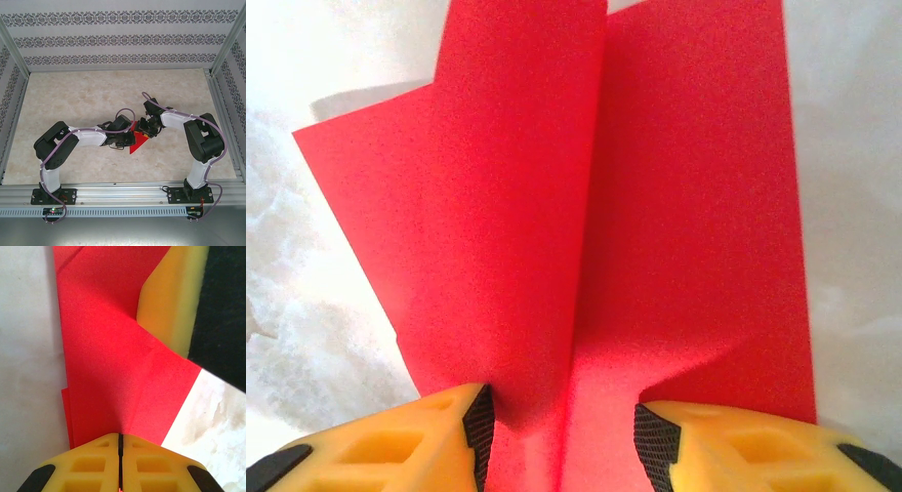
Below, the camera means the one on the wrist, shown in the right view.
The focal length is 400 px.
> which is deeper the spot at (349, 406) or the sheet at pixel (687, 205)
the spot at (349, 406)
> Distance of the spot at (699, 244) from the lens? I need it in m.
0.064 m
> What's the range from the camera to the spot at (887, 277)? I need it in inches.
2.1 in
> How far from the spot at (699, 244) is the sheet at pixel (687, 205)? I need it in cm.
0.7 cm
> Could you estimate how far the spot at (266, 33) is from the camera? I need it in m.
0.082 m
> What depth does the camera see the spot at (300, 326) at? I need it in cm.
13.0 cm
